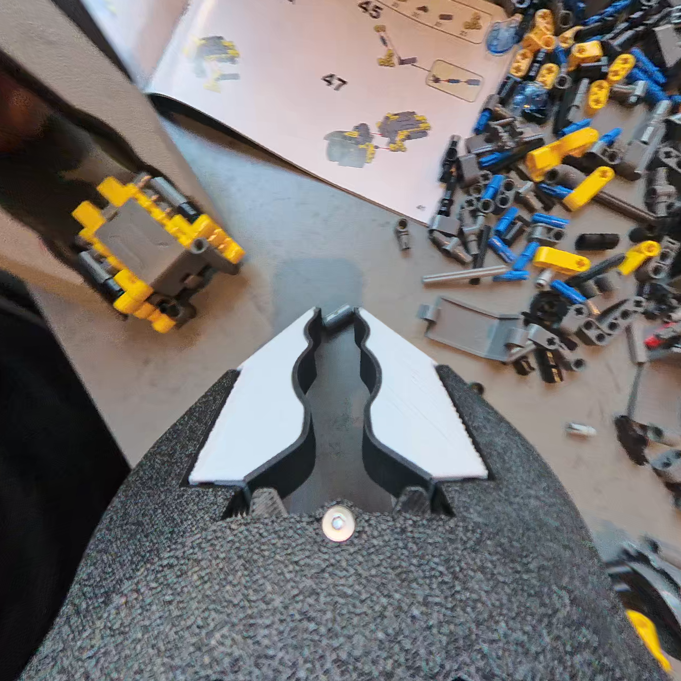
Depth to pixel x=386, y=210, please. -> 0.16 meters.
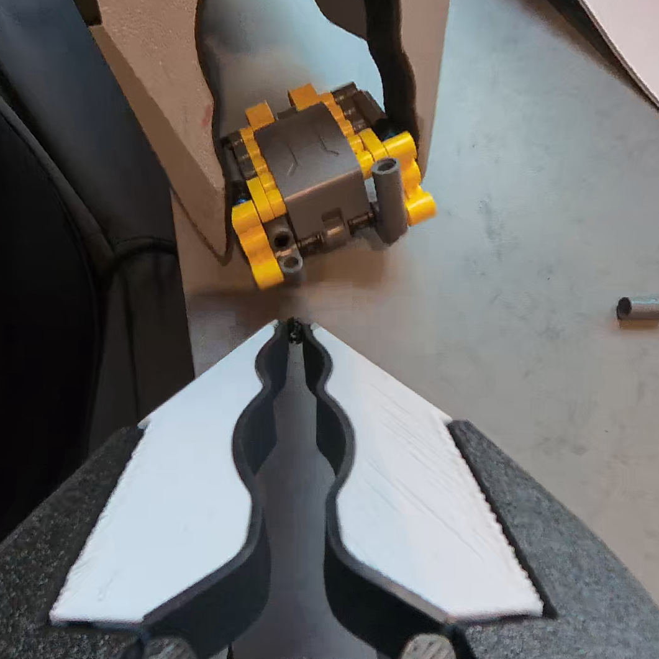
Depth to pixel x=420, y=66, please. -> 0.15 meters.
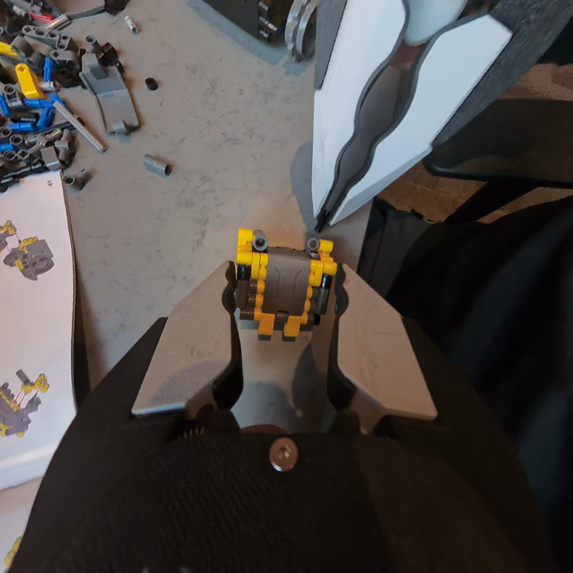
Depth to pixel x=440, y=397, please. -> 0.06 meters.
